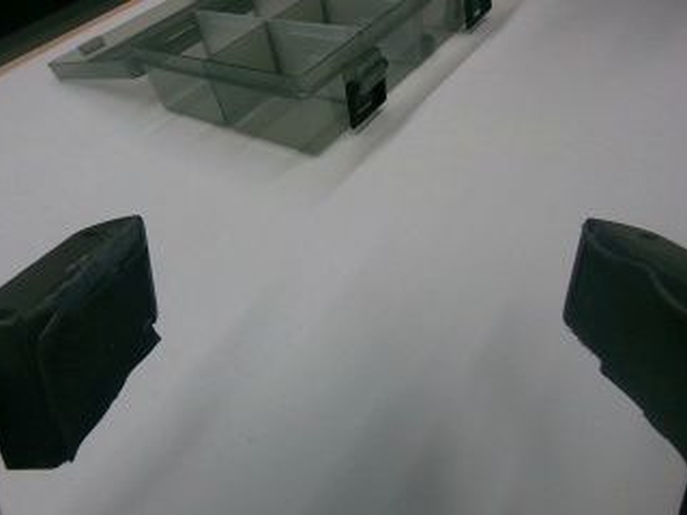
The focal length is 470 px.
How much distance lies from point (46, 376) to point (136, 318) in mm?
25

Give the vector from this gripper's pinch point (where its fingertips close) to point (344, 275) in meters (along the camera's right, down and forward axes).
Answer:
(-0.001, 0.011, 0.066)

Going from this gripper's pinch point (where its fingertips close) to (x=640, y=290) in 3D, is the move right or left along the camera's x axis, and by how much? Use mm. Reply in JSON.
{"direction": "right", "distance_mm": 46}

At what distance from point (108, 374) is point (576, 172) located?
0.185 meters

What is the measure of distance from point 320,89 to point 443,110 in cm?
6.8

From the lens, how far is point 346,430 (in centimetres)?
13.4

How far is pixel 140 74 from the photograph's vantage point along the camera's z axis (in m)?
0.274

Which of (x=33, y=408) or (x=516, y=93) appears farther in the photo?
(x=516, y=93)

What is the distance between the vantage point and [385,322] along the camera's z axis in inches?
6.19

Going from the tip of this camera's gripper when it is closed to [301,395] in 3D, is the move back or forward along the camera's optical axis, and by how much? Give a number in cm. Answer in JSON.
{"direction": "forward", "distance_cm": 3.6}

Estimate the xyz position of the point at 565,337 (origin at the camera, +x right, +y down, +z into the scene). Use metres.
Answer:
(0.067, 0.024, 0.143)

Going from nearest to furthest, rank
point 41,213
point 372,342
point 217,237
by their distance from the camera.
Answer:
1. point 372,342
2. point 217,237
3. point 41,213

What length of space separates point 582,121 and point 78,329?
0.220 meters

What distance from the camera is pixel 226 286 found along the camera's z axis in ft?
0.590

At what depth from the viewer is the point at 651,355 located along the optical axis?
0.245ft

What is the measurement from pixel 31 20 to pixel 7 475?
76.36 inches

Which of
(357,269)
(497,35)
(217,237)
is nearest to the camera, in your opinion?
(357,269)

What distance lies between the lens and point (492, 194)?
0.191 m

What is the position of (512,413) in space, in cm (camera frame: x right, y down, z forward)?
(4.7, 4.3, 13.0)

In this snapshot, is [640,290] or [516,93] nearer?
[640,290]

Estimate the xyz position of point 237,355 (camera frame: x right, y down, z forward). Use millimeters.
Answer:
(-36, 33, 157)

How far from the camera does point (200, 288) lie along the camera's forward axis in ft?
0.595

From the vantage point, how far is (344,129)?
9.30 inches

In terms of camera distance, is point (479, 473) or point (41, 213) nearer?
point (479, 473)

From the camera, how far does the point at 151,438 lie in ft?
0.463

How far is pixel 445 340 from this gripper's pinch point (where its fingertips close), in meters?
0.060

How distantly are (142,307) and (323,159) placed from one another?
14.9 cm
